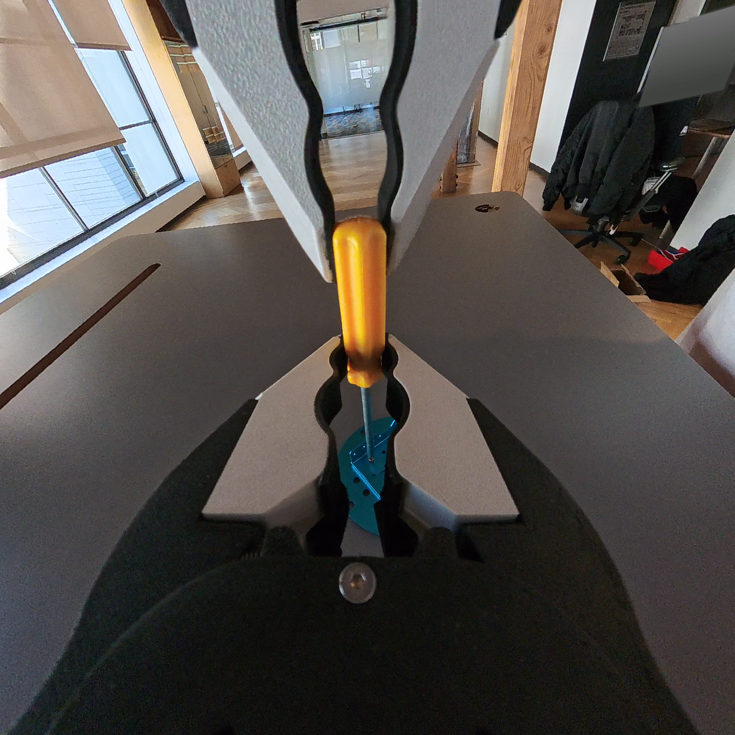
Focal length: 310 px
[request] Which object lies further away from the lens, the spot at (40, 551) or the spot at (465, 314)?
[reply] spot at (465, 314)
[request] For the spot at (446, 432) and the spot at (561, 30), whose distance to the camera is larger?
[reply] spot at (561, 30)
[request] What's the distance from my viewpoint to the spot at (429, 246)? Give it in centimeters.
[reply] 41.7
